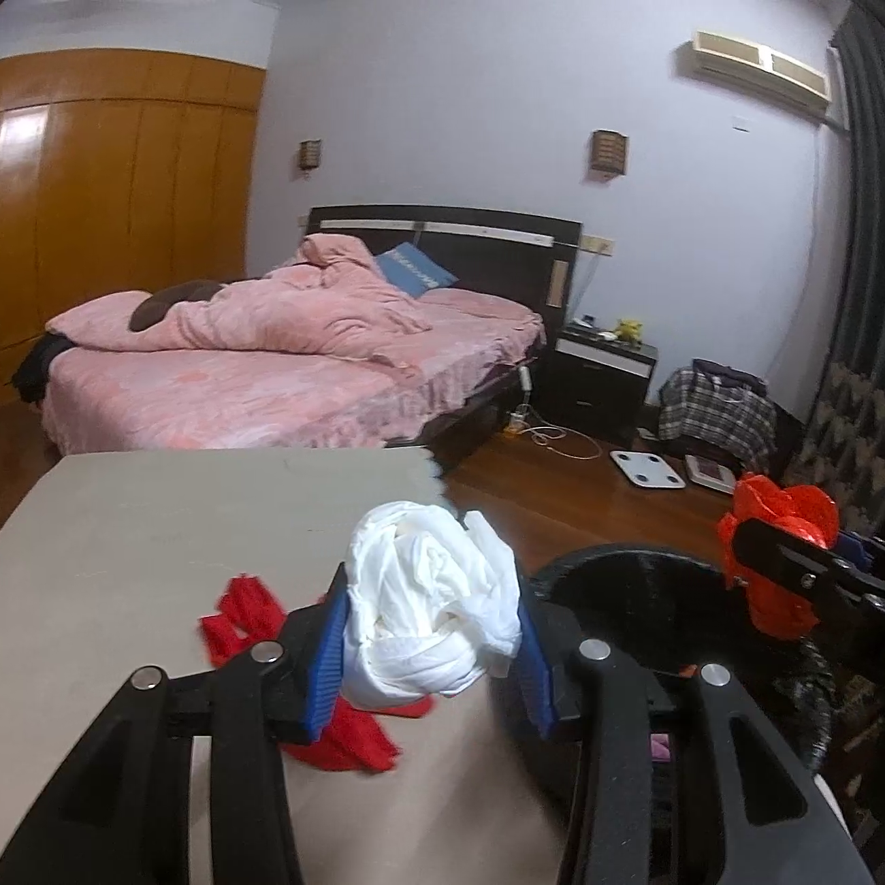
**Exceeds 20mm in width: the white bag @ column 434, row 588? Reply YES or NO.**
YES.

